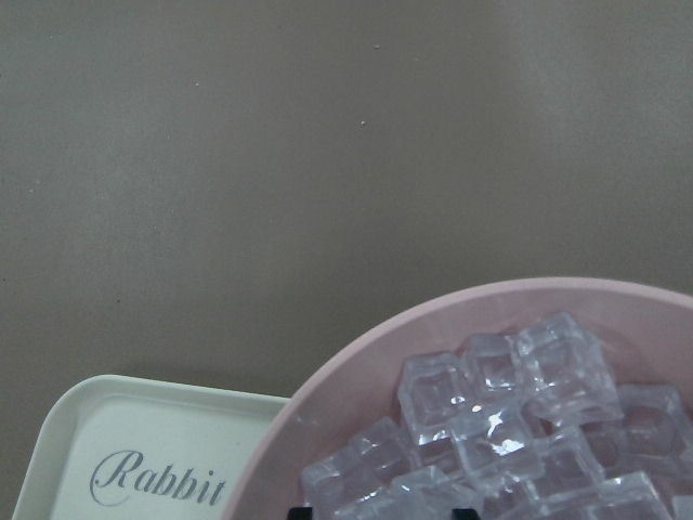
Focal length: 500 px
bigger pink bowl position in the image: 380,346
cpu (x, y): can't see any cpu
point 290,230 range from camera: 29 cm
